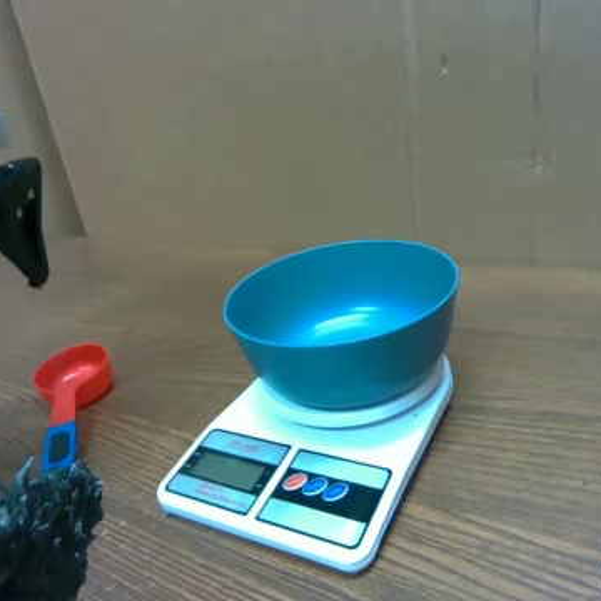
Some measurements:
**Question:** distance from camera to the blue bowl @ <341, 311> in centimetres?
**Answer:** ~46.7 cm

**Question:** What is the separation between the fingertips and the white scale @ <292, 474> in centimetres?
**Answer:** ~26.2 cm

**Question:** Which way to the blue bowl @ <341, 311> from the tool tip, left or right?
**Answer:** left

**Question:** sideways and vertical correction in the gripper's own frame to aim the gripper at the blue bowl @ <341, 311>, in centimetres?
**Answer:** left 2.2 cm, then down 13.3 cm

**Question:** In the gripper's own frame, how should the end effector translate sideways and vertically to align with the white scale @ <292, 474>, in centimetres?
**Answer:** left 4.6 cm, then down 17.2 cm

